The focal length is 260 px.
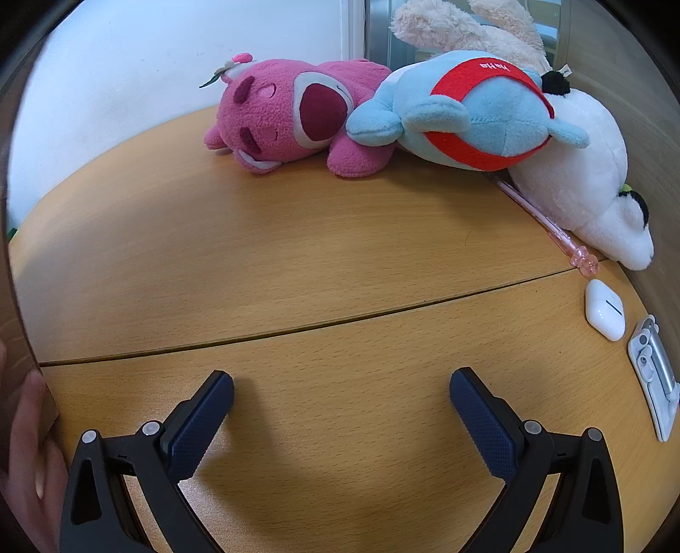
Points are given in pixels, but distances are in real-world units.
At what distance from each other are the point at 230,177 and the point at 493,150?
0.232 metres

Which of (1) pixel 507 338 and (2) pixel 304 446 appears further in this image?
(1) pixel 507 338

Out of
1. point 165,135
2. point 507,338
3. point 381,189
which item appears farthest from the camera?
point 165,135

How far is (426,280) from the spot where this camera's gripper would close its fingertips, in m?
0.068

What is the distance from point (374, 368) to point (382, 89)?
0.220 m

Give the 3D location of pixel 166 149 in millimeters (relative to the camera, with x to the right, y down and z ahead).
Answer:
(-304, -256, 329)

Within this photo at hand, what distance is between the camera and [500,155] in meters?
0.121

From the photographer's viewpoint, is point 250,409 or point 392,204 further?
point 392,204

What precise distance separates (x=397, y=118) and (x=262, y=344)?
16.3cm

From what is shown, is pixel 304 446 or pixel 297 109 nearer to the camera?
pixel 304 446

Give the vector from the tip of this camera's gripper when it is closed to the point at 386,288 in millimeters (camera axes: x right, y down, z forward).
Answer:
(24, -40, 13)

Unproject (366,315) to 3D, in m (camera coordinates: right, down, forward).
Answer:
(0.014, 0.010, 0.133)

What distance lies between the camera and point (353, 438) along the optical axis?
0.097m

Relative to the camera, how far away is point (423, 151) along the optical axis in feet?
0.500

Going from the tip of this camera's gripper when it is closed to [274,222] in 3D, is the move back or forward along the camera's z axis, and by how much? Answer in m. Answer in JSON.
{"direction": "forward", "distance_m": 0.050}

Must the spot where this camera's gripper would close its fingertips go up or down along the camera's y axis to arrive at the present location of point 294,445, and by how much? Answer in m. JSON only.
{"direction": "down", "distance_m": 0.026}

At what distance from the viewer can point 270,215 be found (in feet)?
0.604

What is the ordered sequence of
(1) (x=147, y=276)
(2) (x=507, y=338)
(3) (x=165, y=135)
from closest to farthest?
1. (2) (x=507, y=338)
2. (1) (x=147, y=276)
3. (3) (x=165, y=135)

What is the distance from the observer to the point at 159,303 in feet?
0.454

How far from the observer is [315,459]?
0.302 ft

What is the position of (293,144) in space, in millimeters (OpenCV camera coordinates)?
(-41, -131, 198)

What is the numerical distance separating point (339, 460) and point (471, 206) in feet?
0.679

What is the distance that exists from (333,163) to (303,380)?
0.178m

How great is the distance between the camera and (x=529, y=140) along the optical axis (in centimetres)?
10.4

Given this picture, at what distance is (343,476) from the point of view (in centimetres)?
8.8

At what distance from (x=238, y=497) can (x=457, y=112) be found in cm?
21.0

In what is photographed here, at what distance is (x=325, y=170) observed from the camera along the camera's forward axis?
0.731 feet
